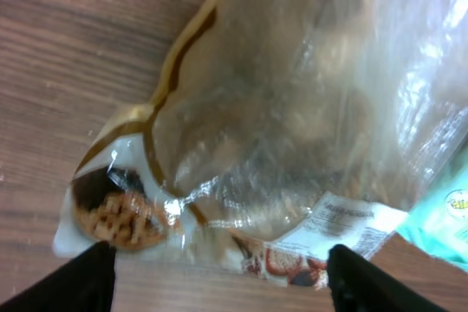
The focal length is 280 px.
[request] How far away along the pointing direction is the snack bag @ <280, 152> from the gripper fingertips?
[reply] 37 millimeters
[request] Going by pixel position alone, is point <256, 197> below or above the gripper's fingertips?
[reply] Above
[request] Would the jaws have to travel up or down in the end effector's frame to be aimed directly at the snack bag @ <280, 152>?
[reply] Up
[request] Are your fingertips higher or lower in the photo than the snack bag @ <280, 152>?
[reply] Lower
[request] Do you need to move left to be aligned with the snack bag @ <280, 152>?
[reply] No
